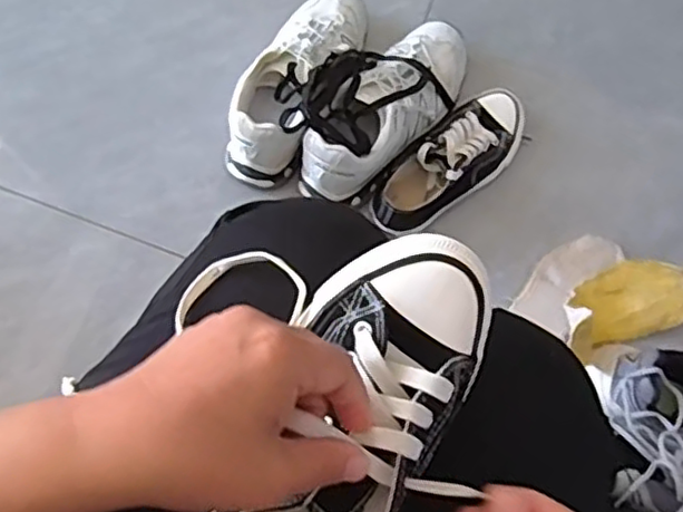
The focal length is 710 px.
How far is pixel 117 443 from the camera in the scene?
25.5 cm

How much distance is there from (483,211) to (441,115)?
0.419 ft

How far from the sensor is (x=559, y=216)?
0.89 meters

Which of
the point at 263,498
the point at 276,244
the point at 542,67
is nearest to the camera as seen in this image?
the point at 263,498

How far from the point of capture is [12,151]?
86.1 cm

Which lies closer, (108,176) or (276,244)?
(276,244)

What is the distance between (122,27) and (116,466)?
2.541ft

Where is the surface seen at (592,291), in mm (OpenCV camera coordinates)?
(288, 36, 856)

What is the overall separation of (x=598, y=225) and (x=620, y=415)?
0.811 ft

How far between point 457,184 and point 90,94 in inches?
18.69

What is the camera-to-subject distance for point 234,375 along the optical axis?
27.0cm

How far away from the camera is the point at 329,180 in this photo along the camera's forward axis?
79.5cm

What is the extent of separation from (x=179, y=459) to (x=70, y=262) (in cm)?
64.0

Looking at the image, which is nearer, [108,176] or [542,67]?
[108,176]

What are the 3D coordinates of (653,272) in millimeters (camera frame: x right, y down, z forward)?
(354, 13, 845)

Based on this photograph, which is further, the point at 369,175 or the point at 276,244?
the point at 369,175

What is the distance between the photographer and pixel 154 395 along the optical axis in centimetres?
26.7

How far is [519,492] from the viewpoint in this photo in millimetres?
349

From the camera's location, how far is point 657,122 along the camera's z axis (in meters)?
0.95

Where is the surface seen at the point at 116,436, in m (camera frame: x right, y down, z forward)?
(-0.080, 0.062, 0.256)

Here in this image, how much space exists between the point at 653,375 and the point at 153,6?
744 mm

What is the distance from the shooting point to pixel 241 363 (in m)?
0.27

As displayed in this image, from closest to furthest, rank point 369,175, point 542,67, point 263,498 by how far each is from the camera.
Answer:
1. point 263,498
2. point 369,175
3. point 542,67
